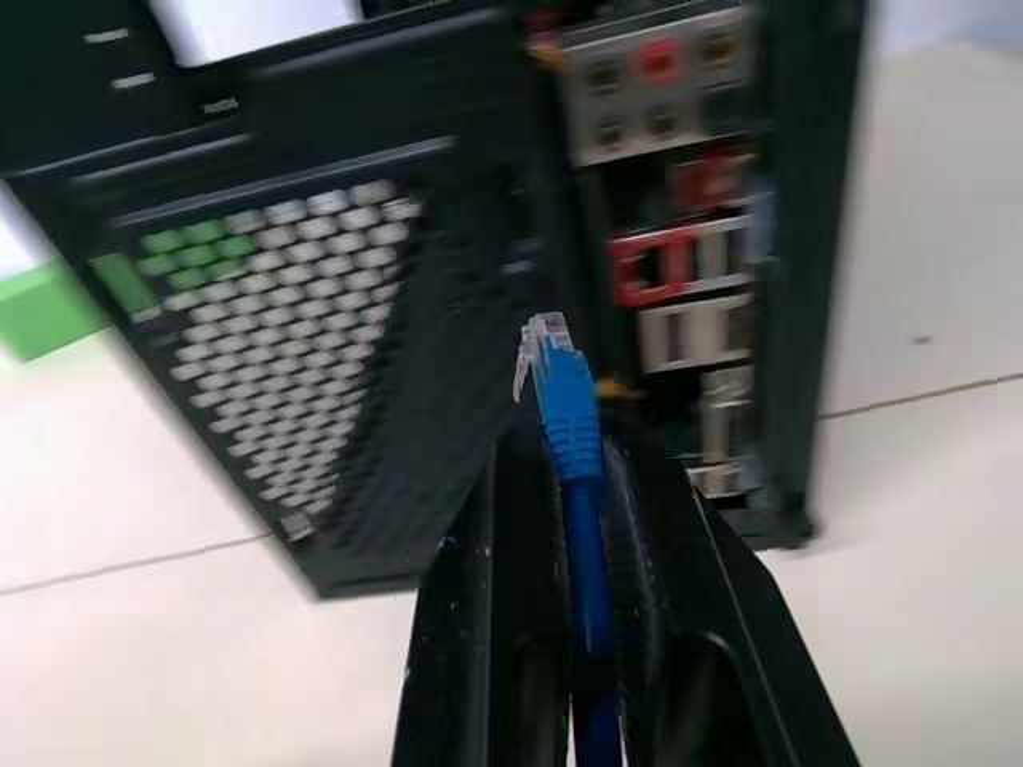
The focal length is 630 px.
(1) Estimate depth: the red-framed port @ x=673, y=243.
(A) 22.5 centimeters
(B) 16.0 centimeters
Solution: (B) 16.0 centimeters
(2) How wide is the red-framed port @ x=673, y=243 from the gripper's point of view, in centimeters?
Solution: 2.0 centimeters.
